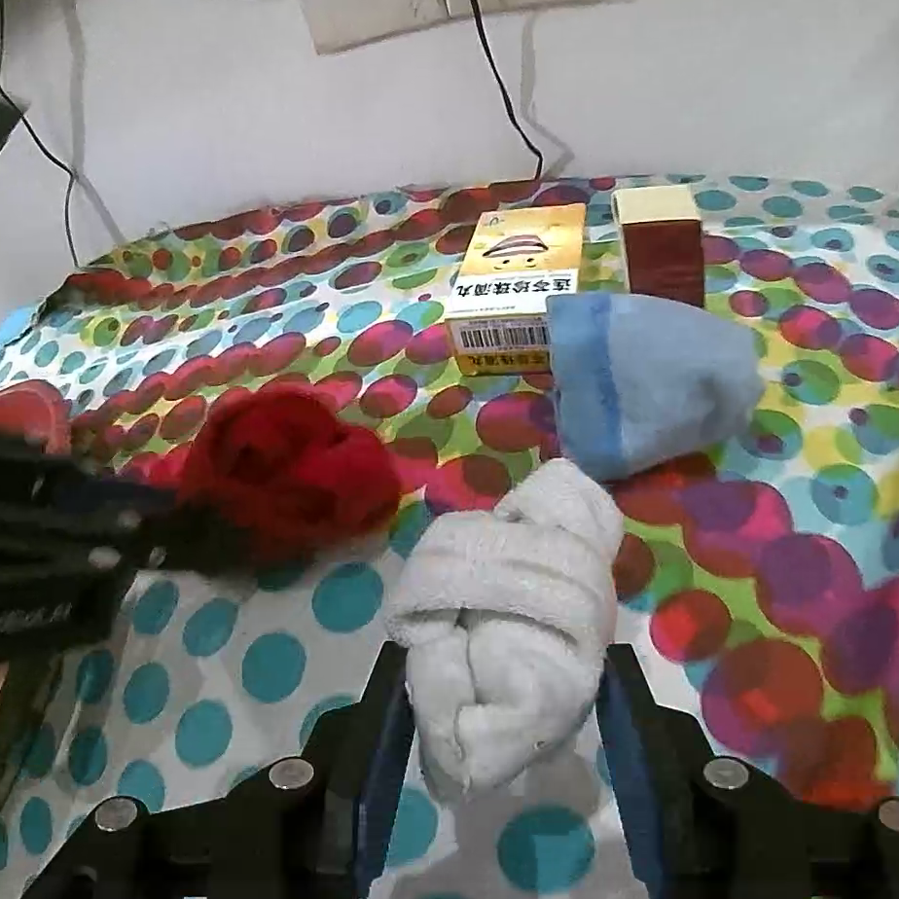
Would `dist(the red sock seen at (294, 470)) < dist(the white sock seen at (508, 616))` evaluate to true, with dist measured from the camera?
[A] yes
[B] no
[B]

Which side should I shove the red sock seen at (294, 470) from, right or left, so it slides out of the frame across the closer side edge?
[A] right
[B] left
[A]

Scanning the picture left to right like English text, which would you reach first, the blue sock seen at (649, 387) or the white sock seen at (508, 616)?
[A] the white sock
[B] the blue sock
[A]

